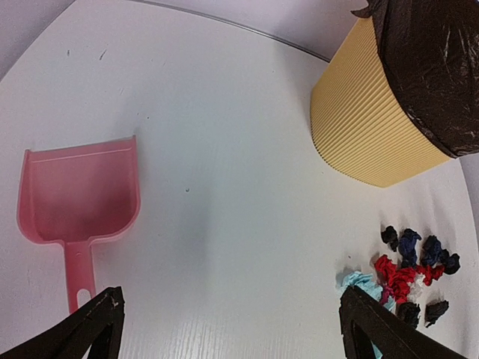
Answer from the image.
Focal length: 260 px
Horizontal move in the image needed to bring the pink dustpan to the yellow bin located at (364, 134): right.
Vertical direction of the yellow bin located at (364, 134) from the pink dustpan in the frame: up
